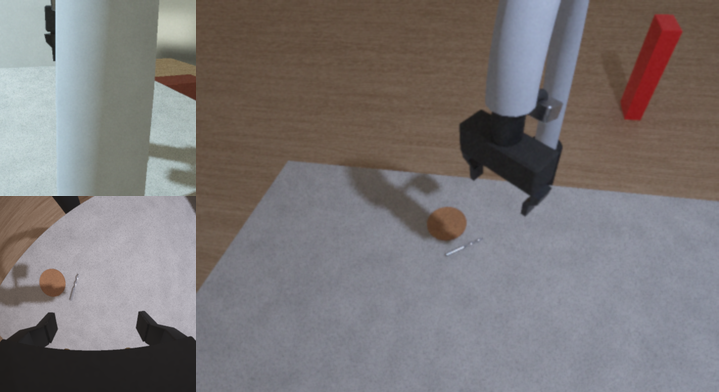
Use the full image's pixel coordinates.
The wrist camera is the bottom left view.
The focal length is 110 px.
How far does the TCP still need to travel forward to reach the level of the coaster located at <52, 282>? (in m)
The coaster located at <52, 282> is 0.220 metres ahead.

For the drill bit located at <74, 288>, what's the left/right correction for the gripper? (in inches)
From here, 2.6 inches left.

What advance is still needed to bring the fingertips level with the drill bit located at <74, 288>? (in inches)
It's 8.6 inches.

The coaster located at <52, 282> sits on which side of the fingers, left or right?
From what I can see, left.

